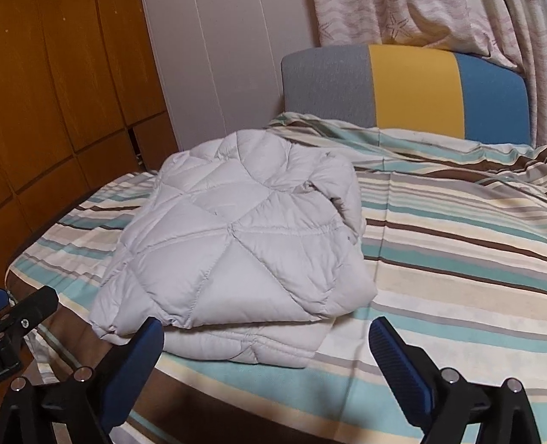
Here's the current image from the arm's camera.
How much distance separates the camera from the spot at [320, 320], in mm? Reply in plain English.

In this image, the depth of the spot at [320, 320] is roughly 209 mm.

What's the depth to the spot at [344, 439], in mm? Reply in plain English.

From the lens, the spot at [344, 439] is about 137 mm away.

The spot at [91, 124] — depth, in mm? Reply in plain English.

The camera sees the spot at [91, 124] at a depth of 1092 mm.

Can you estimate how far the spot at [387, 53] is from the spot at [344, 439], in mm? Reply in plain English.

The real-world distance between the spot at [344, 439] and the spot at [387, 53] is approximately 1185 mm.

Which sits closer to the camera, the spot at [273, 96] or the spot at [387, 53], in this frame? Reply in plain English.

Between the spot at [273, 96] and the spot at [387, 53], the one closer to the camera is the spot at [387, 53].

